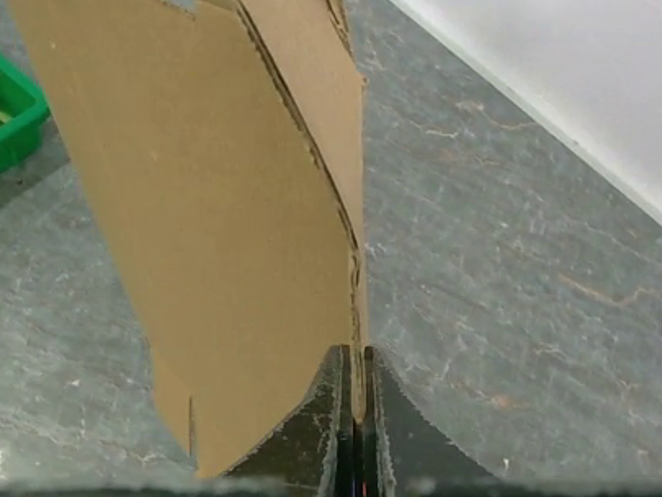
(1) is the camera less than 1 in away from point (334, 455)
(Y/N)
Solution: N
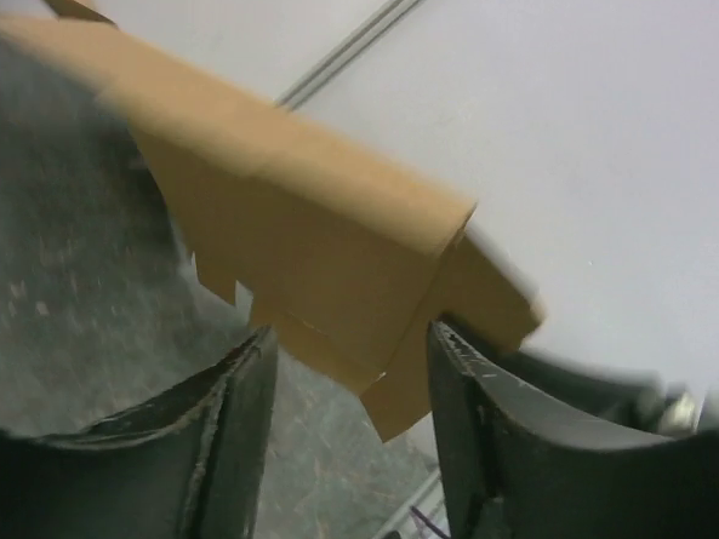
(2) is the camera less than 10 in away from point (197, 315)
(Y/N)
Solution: N
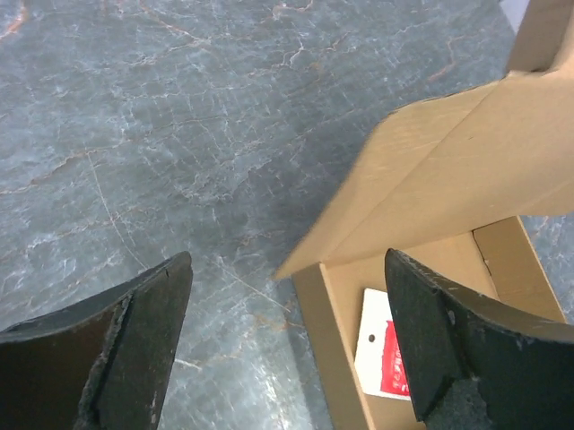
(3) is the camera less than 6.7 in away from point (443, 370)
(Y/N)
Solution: Y
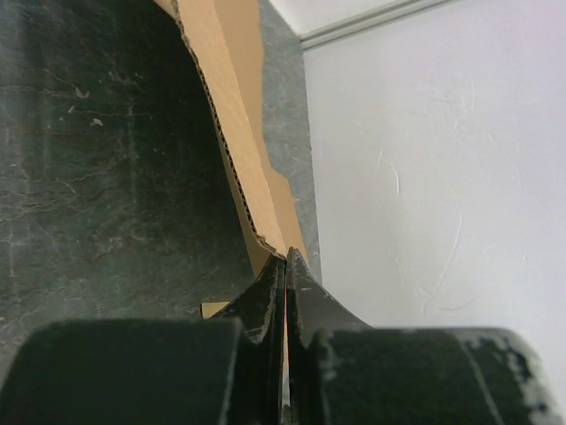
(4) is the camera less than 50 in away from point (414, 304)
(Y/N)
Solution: Y
